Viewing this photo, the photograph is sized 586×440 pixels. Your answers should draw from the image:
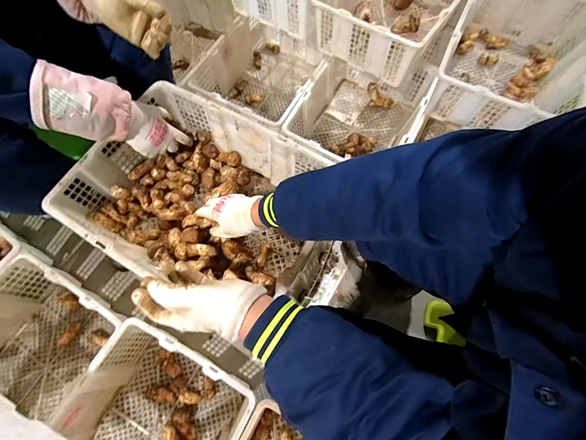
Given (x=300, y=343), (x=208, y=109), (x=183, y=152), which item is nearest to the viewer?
(x=300, y=343)

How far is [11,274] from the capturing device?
2.426 ft

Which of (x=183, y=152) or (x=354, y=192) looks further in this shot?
(x=183, y=152)

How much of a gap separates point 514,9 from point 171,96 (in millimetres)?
1084

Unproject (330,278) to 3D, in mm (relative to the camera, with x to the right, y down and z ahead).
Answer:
(115, 177, 881)

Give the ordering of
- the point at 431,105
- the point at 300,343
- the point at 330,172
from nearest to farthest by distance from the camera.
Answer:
the point at 300,343, the point at 330,172, the point at 431,105

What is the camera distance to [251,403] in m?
0.62

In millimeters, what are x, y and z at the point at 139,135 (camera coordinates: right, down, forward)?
(-302, -166, 570)

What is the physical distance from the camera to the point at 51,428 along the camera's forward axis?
59.5 cm

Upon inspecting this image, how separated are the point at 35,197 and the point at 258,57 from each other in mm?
928

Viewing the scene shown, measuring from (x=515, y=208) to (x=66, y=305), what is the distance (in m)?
1.06

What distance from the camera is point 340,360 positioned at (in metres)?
0.29

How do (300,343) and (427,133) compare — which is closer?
(300,343)

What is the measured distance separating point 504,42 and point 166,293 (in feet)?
4.20

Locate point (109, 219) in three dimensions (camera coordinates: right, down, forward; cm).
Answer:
(-40.1, 0.0, 63.4)

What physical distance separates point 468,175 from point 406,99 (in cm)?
96.3

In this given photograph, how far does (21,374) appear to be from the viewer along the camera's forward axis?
30.81 inches

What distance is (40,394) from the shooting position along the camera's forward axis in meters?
0.76

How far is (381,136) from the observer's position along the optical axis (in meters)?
1.06

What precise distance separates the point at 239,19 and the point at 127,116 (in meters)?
0.72

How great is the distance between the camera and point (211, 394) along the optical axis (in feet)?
2.51

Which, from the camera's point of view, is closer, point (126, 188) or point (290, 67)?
point (126, 188)

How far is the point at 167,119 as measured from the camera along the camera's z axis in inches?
25.08
